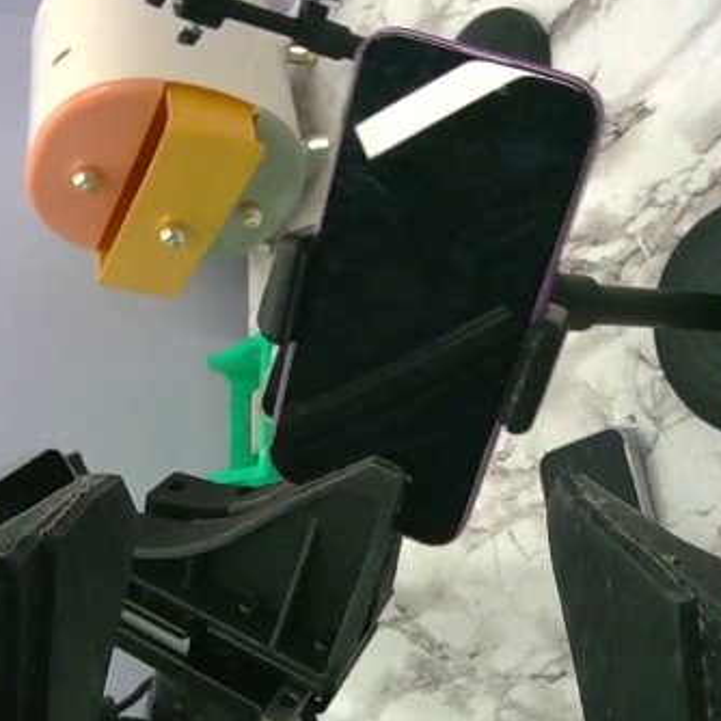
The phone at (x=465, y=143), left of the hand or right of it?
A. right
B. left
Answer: A. right
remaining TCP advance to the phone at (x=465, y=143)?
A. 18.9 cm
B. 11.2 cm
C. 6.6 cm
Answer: B. 11.2 cm
